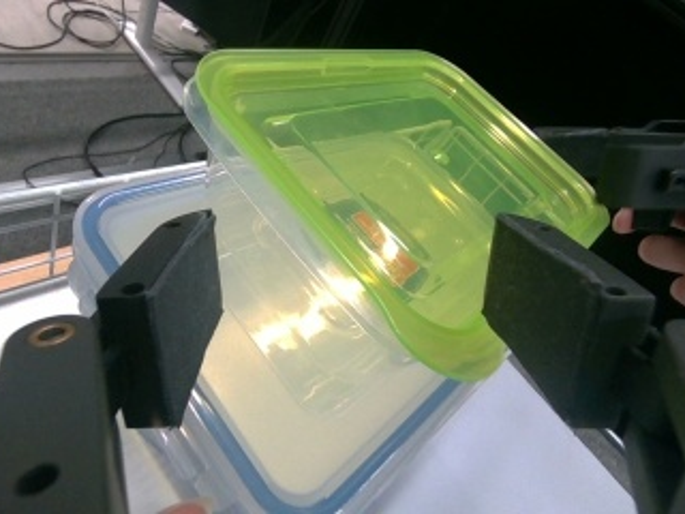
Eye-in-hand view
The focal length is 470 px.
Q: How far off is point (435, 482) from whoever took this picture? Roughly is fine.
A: around 455 mm
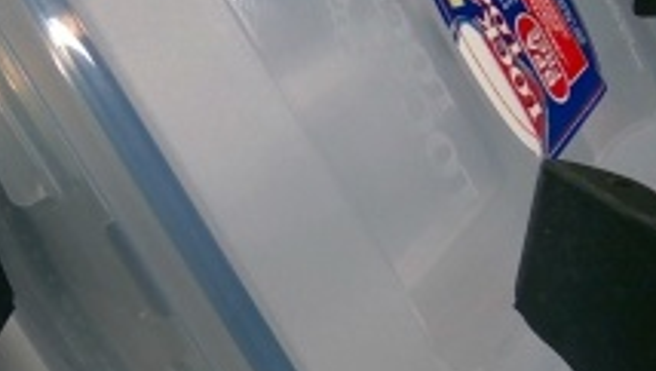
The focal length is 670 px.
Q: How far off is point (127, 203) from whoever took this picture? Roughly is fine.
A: around 72 mm
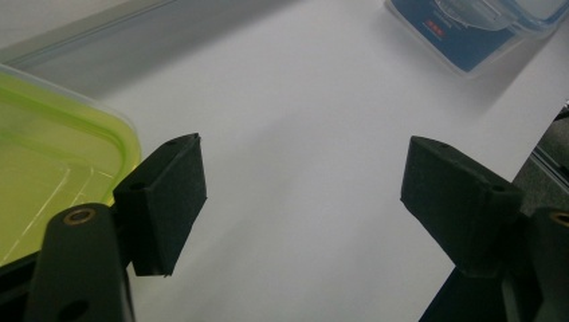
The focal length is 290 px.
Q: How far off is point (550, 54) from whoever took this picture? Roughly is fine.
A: around 315 mm
